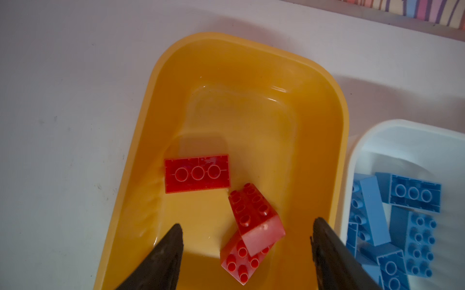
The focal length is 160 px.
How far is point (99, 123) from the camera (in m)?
0.18
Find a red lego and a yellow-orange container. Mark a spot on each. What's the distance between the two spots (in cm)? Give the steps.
Red lego: pixel (197, 173), depth: about 16.3 cm
Yellow-orange container: pixel (238, 98), depth: about 19.3 cm
Offset in the image plane: about 8.8 cm
Depth offset = 19.3 - 16.3 = 3.0 cm
Total distance = sqrt(offset in the image plane^2 + depth offset^2) = sqrt(8.8^2 + 3.0^2) = 9.3 cm
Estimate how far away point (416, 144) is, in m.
0.17
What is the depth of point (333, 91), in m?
0.14
